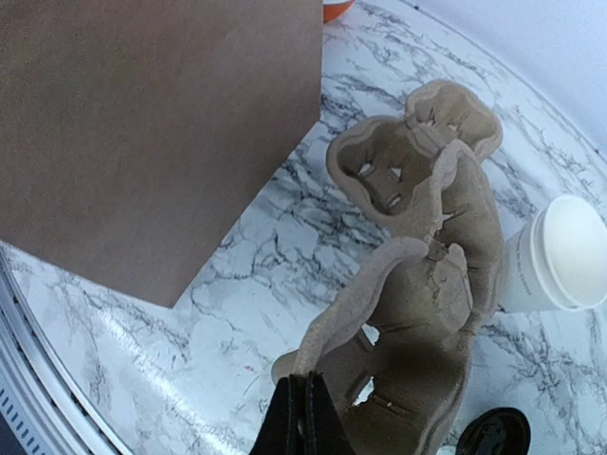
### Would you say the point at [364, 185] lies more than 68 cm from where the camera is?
No.

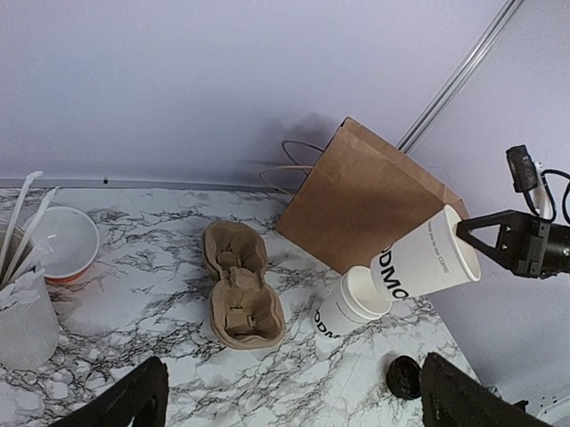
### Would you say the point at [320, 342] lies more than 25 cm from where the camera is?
Yes.

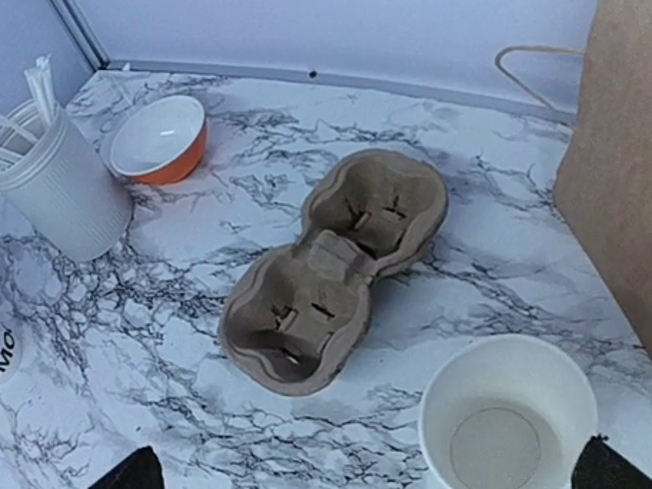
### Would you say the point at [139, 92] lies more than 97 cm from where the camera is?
No.

